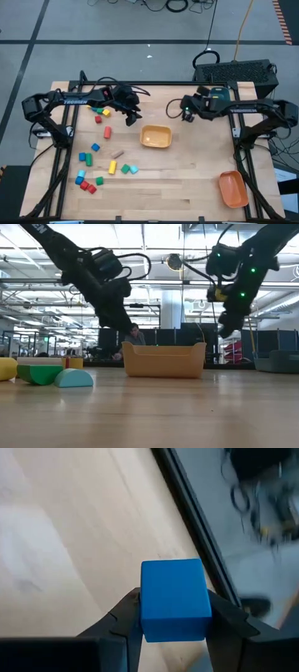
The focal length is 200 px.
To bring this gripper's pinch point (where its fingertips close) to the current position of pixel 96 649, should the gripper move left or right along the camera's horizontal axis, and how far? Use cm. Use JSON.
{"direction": "left", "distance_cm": 2.3}

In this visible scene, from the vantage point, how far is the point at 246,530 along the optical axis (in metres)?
2.018

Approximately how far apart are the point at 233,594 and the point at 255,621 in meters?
0.241

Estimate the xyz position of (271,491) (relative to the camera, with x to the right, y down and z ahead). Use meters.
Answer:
(1.508, -0.848, 2.439)

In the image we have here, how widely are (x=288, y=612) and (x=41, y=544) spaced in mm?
2777

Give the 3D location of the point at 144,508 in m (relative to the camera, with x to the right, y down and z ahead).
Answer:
(-0.006, -0.063, 0.243)

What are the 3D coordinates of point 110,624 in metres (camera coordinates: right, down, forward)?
(-0.013, 0.021, 0.067)

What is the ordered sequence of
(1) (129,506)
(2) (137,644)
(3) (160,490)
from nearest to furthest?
(2) (137,644)
(1) (129,506)
(3) (160,490)

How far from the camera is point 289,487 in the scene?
2.345 metres

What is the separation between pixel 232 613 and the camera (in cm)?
7.4

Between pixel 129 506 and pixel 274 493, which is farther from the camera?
pixel 274 493

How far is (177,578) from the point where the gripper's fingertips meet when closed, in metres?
0.021

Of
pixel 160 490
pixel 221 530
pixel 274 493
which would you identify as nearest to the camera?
pixel 160 490

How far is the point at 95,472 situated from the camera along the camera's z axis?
0.701 feet

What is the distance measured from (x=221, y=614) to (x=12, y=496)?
0.183 metres

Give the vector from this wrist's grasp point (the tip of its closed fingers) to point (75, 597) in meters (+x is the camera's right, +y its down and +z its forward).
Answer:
(-0.080, 0.015, 0.074)

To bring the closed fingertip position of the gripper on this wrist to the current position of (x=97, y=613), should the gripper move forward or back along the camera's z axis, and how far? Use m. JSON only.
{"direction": "forward", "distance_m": 0.083}

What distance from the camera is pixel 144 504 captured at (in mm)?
244

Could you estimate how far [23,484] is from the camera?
0.173 meters

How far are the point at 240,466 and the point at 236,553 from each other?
921 mm

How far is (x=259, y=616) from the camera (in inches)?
11.41

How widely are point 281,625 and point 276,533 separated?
3.481ft

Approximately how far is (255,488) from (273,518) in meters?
0.453

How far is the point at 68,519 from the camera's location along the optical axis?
19.1 cm

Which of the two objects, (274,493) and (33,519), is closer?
(33,519)

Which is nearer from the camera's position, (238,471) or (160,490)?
(160,490)

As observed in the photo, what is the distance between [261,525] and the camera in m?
2.204
